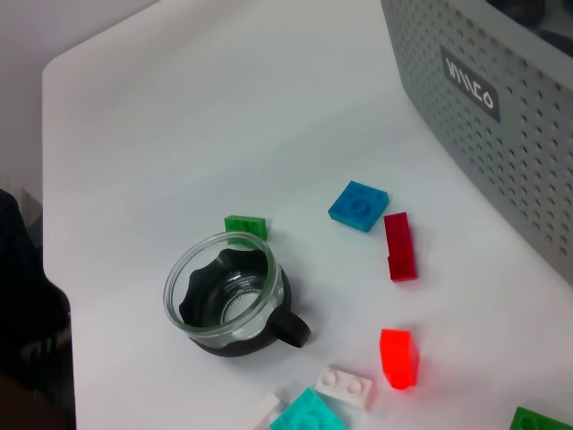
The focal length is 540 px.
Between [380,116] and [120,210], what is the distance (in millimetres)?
245

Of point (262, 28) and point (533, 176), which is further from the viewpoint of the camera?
point (262, 28)

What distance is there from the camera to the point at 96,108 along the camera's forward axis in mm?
614

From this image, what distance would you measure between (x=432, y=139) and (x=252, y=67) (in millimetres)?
226

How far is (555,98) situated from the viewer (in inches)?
8.49

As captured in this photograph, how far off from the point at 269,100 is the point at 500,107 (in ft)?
0.92

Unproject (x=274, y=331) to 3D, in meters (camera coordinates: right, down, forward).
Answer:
(-0.011, 0.070, 0.336)

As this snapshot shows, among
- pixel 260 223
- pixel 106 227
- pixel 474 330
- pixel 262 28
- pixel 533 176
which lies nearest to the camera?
pixel 533 176

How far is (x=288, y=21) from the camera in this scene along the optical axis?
0.58 m

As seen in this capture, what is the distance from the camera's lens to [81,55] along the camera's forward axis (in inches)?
27.88

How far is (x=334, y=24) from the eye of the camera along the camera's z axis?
0.55 meters

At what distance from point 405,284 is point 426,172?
0.307 feet

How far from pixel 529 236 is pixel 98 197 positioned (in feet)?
1.24

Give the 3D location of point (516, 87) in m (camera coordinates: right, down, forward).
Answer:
(0.098, -0.057, 0.240)

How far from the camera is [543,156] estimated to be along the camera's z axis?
251mm

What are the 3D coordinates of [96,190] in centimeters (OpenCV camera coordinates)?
(-18.8, -2.7, 52.3)

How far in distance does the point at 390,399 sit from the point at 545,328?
0.307 feet

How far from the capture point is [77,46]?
28.63 inches

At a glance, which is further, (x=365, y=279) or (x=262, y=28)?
(x=262, y=28)

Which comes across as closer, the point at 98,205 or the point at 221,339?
the point at 221,339

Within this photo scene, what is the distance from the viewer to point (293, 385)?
33.2 cm

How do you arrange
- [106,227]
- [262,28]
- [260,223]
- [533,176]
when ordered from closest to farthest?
[533,176] → [260,223] → [106,227] → [262,28]

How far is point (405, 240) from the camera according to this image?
0.36 metres
